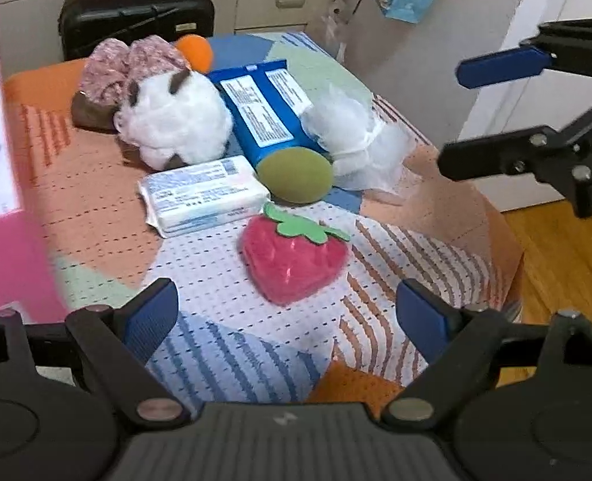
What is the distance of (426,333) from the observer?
12.1 centimetres

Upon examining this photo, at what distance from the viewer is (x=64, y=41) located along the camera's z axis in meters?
0.751

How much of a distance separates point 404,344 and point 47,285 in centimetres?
20.7

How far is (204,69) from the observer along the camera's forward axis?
0.378 meters

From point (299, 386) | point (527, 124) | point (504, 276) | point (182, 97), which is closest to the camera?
point (299, 386)

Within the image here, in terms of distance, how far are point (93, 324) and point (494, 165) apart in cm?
15.3

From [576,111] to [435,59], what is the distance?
47.4 cm

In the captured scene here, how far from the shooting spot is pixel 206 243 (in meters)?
0.281

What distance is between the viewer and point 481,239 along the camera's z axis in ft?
1.093

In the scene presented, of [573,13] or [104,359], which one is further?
[573,13]

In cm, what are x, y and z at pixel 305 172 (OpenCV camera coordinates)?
(0.7, -4.8, 29.8)

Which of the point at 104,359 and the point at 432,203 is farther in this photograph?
the point at 432,203

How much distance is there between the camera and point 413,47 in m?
0.998

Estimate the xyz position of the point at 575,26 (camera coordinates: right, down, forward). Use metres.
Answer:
(0.164, -0.116, 0.185)

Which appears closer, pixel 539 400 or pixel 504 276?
pixel 539 400

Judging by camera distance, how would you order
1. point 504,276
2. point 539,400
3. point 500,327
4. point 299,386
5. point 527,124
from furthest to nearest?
point 527,124 > point 504,276 > point 299,386 > point 500,327 > point 539,400

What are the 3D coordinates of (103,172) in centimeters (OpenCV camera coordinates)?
(-14.6, -4.9, 30.0)

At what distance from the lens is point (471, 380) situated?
72mm

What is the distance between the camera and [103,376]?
0.072 metres

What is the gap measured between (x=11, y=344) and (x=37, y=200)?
23.9 centimetres

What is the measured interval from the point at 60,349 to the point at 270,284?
0.167 m

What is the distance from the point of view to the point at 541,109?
948 mm

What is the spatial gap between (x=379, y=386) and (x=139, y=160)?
237 mm
